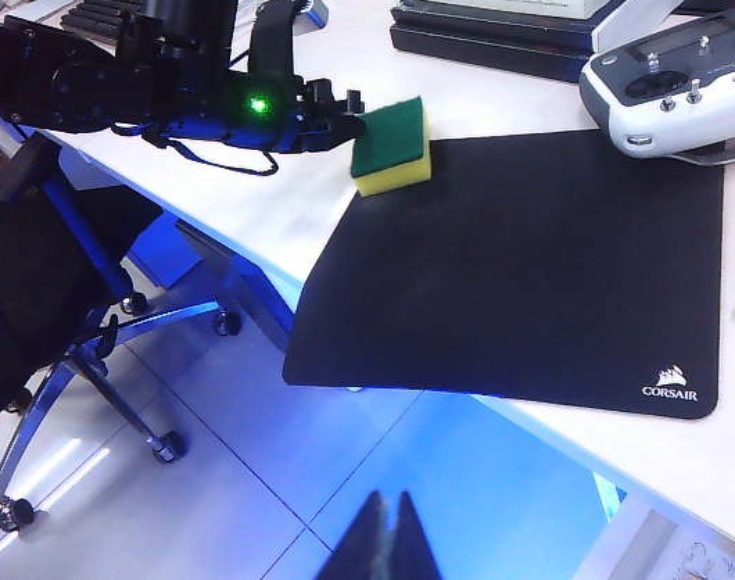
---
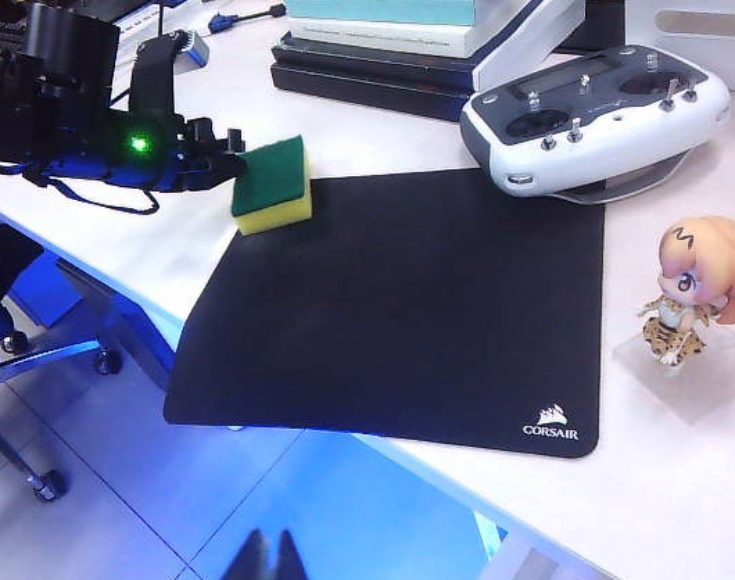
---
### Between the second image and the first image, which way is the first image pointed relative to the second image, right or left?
Left.

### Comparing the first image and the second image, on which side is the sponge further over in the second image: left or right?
Left.

